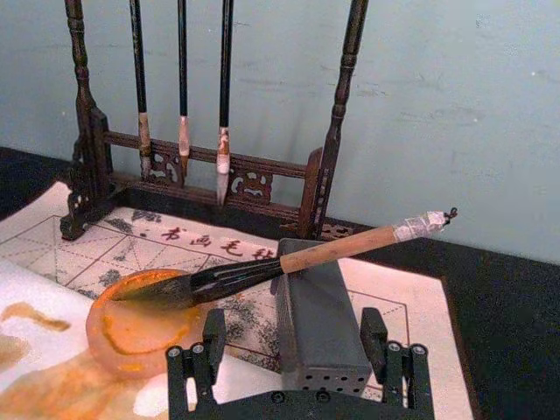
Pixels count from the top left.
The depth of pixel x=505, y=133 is 37.5cm.
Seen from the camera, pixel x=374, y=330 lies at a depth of 15.0cm.
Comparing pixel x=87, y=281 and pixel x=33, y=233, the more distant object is pixel x=33, y=233.
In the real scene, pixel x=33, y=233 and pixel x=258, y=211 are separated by 24.6cm, point to point.
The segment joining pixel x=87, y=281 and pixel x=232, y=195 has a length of 15.8cm.
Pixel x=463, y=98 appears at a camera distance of 37.0cm.
